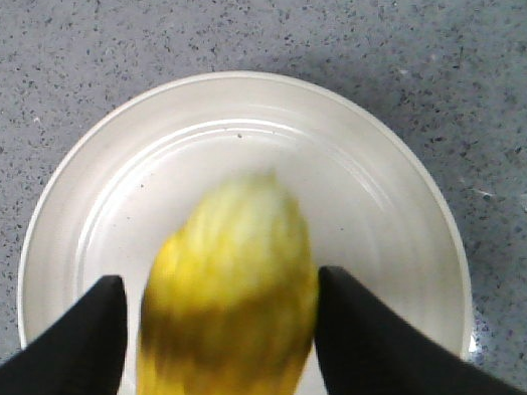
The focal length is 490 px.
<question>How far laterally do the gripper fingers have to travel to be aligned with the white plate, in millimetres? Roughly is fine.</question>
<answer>Left 42 mm</answer>
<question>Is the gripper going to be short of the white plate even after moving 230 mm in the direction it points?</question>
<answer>No</answer>
